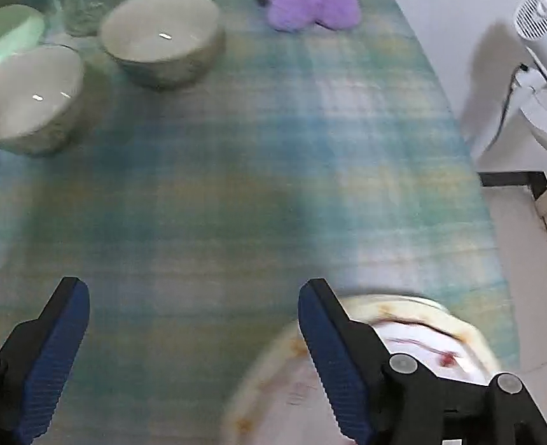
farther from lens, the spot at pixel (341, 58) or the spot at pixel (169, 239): the spot at pixel (341, 58)
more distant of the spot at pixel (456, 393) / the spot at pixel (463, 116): the spot at pixel (463, 116)
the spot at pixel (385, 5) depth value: 48.3 centimeters
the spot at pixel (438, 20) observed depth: 60.8 centimeters
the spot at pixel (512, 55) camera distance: 68.5 centimeters
